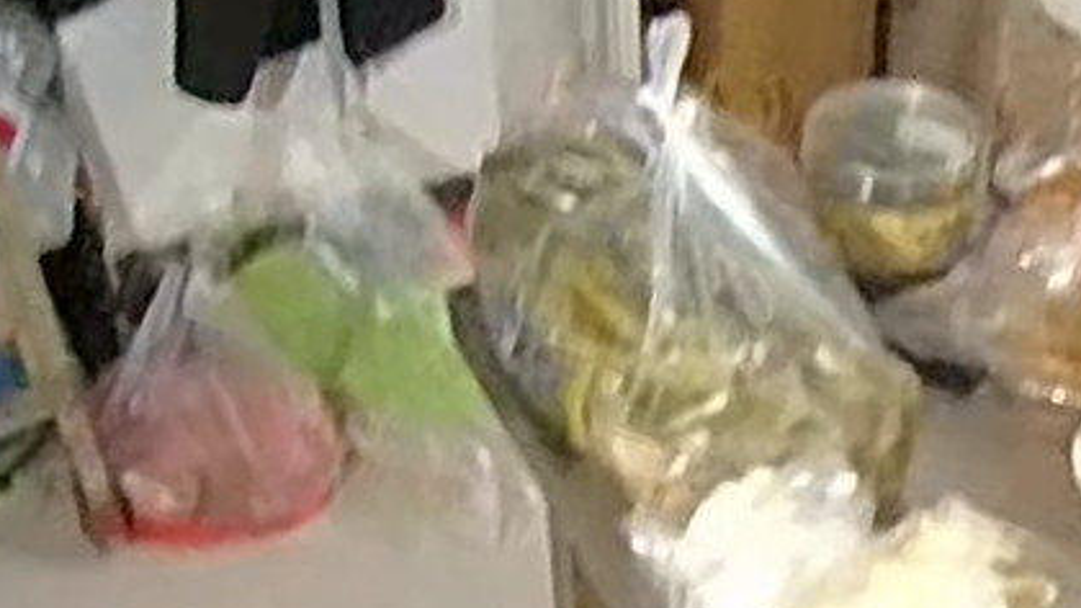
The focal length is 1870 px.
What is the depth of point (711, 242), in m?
0.888
